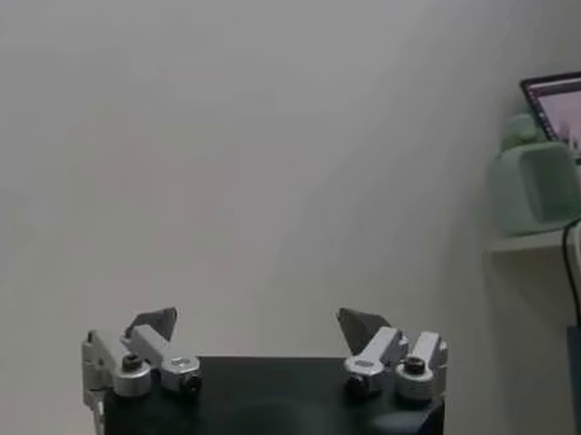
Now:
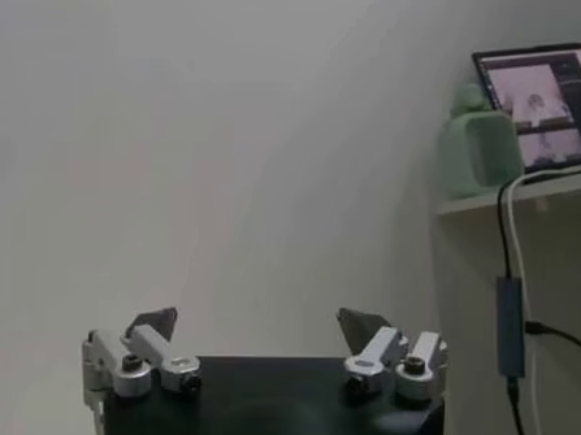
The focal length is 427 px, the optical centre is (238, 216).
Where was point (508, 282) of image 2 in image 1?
[580, 331]
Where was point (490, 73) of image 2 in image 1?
[541, 100]
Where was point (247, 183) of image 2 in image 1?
[288, 224]
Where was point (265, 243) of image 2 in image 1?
[309, 286]
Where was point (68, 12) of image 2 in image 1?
[106, 61]
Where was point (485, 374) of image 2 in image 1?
[553, 424]
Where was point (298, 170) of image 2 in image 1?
[340, 209]
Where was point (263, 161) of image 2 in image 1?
[303, 201]
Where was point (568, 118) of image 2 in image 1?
out of view
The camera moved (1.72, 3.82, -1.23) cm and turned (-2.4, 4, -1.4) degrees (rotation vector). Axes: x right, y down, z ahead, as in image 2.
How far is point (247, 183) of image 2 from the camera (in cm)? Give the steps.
In image 1: (288, 224)
Lens distortion: small
Without the rotation = (288, 224) rotated by (2.4, -4, 1.4) degrees = (258, 207)
Disparity in y = 207 - 183 = 24 px
Pixels from centre = 207 - 216 = -9 px
Depth = (focal length * move down - pixels from centre * move ahead) / disparity = (427 * 3.82 - (-9) * (-1.23)) / 24 = (1631.14 - 11.07) / 24 = 1620.07 / 24 = 67.5 cm
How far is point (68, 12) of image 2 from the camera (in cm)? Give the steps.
In image 1: (106, 61)
Lens distortion: small
Without the rotation = (106, 61) rotated by (2.4, -4, 1.4) degrees = (74, 33)
Disparity in y = 33 - 12 = 21 px
Pixels from centre = 33 - 216 = -183 px
Depth = (focal length * move down - pixels from centre * move ahead) / disparity = (427 * 3.82 - (-183) * (-1.23)) / 21 = (1631.14 - 225.09) / 21 = 1406.05 / 21 = 67.0 cm
